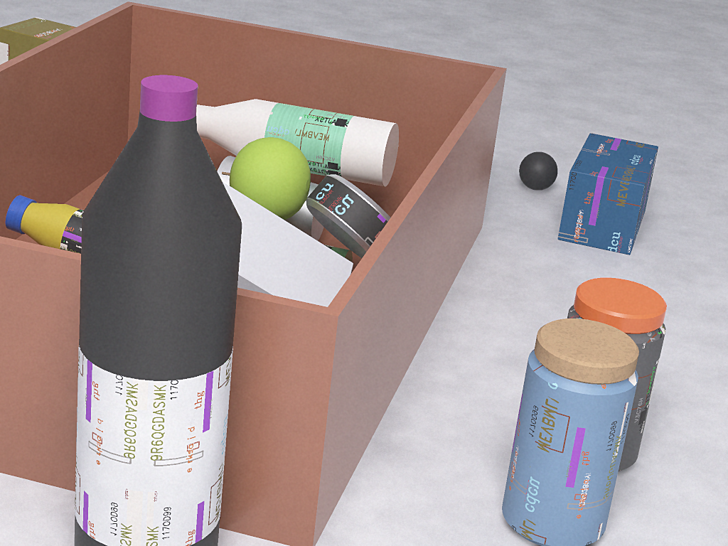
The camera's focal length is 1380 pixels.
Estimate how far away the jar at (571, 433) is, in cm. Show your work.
Real size ≈ 7.0 cm
Opposite edges: (517, 424), (624, 443)
Size in the image = √((624 − 517)² + (443 − 424)²) = 109 px
Distance = focal length × real size ÷ size in the image = 1380 × 7.0 ÷ 109 = 88.6 cm
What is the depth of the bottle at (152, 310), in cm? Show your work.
Real size ≈ 8.6 cm
Opposite edges: (79, 309), (234, 313)
Size in the image = √((234 − 79)² + (313 − 309)²) = 155 px
Distance = focal length × real size ÷ size in the image = 1380 × 8.6 ÷ 155 = 76.6 cm
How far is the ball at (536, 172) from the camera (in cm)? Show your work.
Real size ≈ 4.2 cm
Opposite edges: (525, 184), (552, 157)
Size in the image = √((552 − 525)² + (184 − 157)²) = 38 px
Distance = focal length × real size ÷ size in the image = 1380 × 4.2 ÷ 38 = 152.5 cm
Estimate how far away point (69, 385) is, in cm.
89.2
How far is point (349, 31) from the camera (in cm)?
207.8
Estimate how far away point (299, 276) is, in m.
1.082
